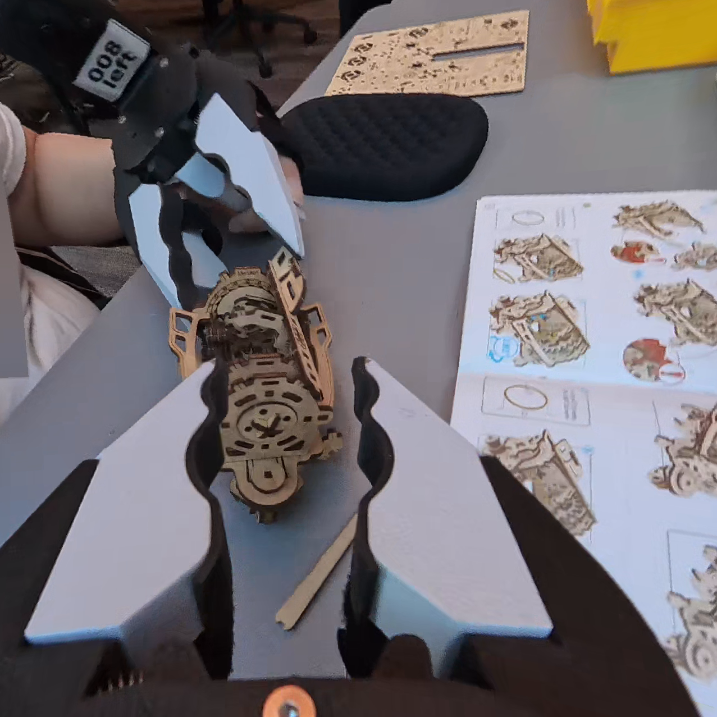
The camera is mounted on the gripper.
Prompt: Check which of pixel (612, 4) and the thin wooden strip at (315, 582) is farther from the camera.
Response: pixel (612, 4)

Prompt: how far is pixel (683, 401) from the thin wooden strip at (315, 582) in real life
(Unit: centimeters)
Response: 18.0 cm

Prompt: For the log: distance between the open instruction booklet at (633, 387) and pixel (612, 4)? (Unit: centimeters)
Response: 30.8 cm

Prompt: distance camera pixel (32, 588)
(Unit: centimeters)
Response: 5.9 cm

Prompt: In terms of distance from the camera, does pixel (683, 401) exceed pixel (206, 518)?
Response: yes

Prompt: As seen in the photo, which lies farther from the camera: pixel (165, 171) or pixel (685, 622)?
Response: pixel (165, 171)

